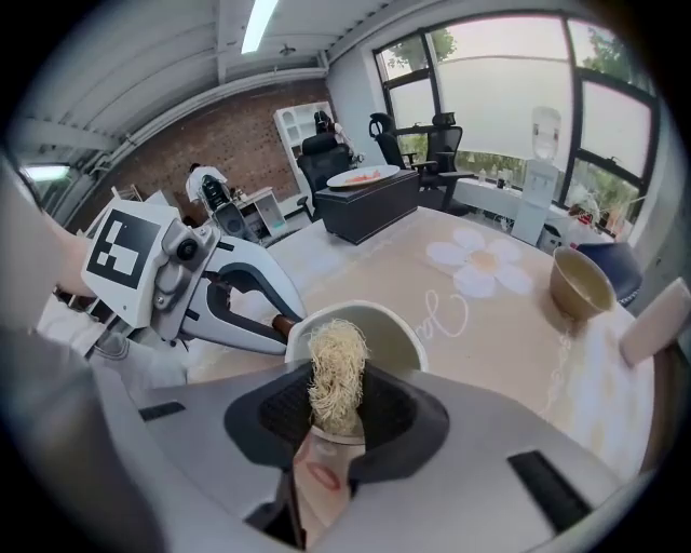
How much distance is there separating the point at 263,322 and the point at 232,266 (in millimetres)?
129

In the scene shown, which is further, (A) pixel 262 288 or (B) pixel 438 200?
(B) pixel 438 200

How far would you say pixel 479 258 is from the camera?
213mm

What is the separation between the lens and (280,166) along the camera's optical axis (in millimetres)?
2475

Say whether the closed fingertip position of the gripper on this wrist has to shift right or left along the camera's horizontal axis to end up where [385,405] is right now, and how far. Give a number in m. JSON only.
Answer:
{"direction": "right", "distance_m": 0.030}

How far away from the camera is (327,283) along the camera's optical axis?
0.258m

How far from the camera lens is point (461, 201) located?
5.816 ft

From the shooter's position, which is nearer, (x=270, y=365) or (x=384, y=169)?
(x=270, y=365)

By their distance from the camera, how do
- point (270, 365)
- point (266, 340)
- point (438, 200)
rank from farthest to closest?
point (438, 200) > point (270, 365) > point (266, 340)

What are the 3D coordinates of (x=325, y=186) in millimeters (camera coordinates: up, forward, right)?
(946, 1512, -157)

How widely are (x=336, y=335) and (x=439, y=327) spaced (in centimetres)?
13.1

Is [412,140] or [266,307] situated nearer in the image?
[266,307]

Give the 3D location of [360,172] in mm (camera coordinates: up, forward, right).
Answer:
(247, 333, 44)

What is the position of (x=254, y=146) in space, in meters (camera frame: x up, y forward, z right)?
(2.232, 2.079, -1.450)

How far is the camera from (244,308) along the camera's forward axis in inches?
10.35

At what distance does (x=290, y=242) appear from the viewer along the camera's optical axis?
1.311 feet

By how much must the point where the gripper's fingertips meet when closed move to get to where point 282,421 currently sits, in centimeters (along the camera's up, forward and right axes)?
(-1.4, -4.6, -2.1)

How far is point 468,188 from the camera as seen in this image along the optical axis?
1598mm

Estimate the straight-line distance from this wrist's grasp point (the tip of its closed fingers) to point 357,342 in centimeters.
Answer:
2.4

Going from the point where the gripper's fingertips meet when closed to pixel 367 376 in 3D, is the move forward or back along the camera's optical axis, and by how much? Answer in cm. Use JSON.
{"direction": "back", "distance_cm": 2.0}

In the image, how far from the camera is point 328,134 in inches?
48.91

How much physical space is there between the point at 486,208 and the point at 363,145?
2281 millimetres

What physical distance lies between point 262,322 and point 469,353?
268mm

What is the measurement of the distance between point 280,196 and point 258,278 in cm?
321.6

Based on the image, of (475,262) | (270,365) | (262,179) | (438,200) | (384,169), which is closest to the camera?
(270,365)

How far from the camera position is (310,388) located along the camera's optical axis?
0.284ft
